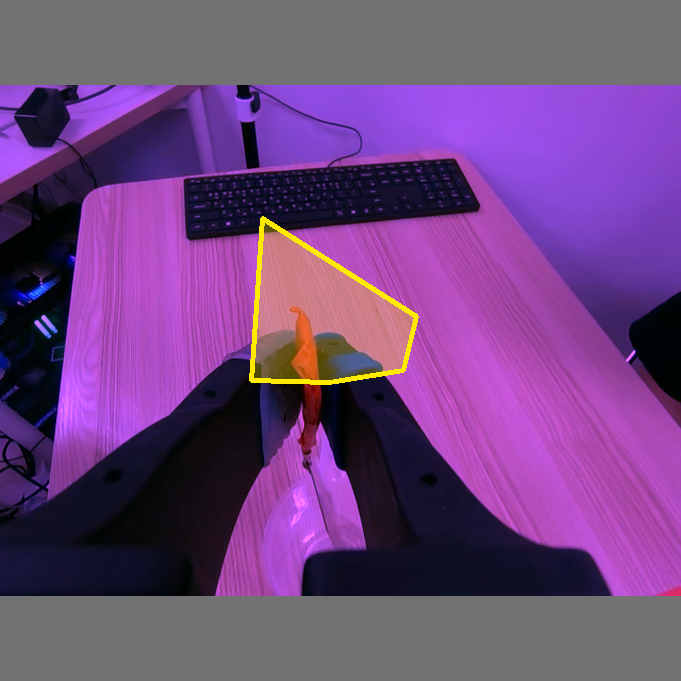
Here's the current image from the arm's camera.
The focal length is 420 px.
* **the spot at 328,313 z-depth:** 49.1 centimetres
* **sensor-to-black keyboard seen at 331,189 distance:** 61.2 centimetres
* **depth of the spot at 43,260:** 82.2 centimetres
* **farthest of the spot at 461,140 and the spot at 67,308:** The spot at 67,308
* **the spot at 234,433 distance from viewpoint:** 9.0 centimetres
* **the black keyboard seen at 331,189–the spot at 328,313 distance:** 22.4 centimetres
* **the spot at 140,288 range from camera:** 49.6 centimetres
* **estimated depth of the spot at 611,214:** 68.4 centimetres
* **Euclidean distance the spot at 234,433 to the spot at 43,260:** 95.3 centimetres
